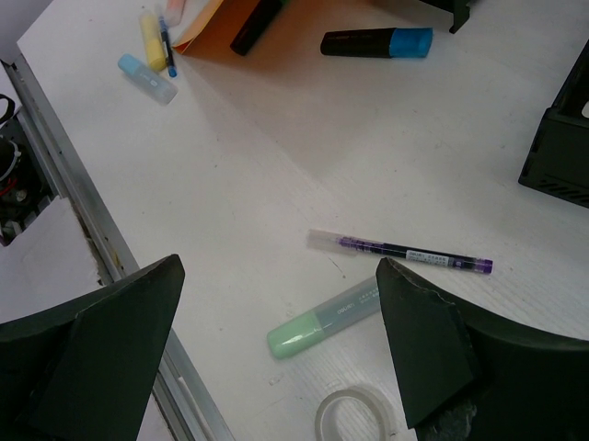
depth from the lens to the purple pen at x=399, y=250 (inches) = 11
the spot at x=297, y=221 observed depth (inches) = 13
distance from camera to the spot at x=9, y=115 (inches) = 23
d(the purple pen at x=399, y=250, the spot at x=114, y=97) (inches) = 17
